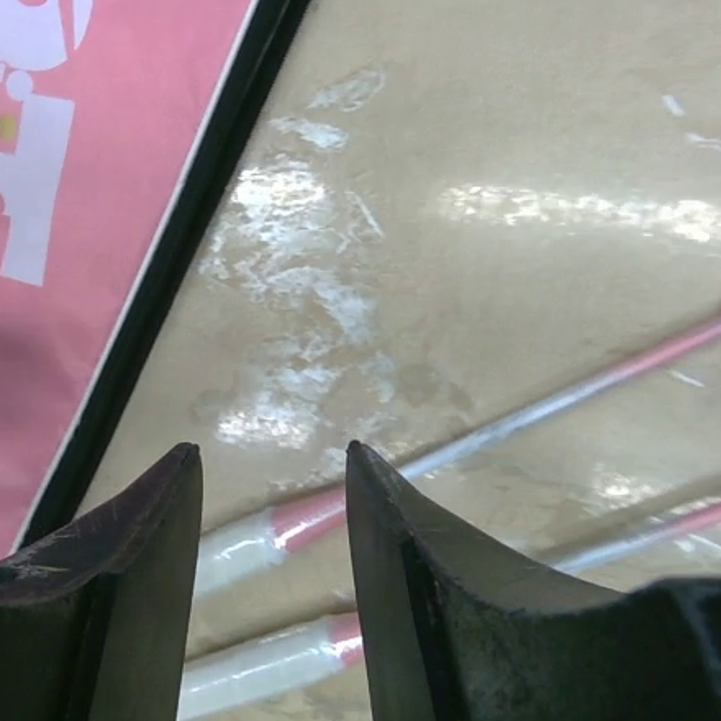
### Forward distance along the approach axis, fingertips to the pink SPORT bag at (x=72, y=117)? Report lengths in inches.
That'd be 7.2 inches.

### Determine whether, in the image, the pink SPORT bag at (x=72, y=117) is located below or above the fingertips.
The pink SPORT bag at (x=72, y=117) appears above the fingertips in the image.

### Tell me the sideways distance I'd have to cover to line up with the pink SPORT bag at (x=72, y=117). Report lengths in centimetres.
Looks like 8.7 centimetres left.

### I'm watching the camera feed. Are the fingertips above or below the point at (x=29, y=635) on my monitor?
In the image, the fingertips are above the point at (x=29, y=635).

